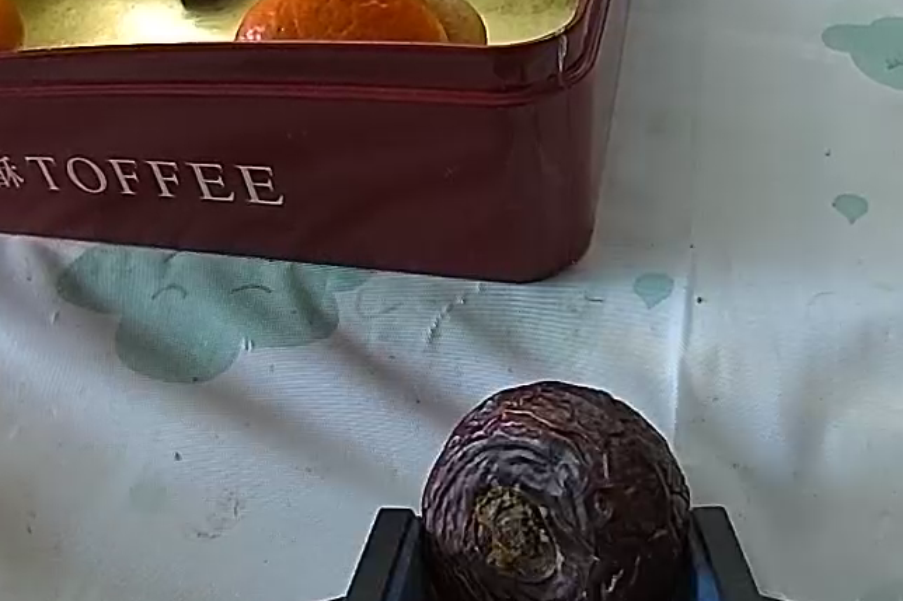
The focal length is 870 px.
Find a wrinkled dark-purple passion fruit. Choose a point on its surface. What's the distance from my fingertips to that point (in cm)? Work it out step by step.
Where the fingertips would meet: at (557, 554), depth ≈ 12.9 cm
Wrinkled dark-purple passion fruit: at (553, 537), depth ≈ 10.4 cm
Forward = object depth - fingertip depth = 10.4 - 12.9 = -2.5 cm
Right of the fingertips ≈ -0.1 cm
Down from the fingertips ≈ -0.9 cm
Distance = sqrt(forward^2 + right^2 + down^2) = sqrt((-2.5)^2 + (-0.1)^2 + (-0.9)^2) = 2.7 cm
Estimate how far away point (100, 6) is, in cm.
24.4
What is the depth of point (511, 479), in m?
0.108
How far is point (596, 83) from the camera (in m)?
0.143
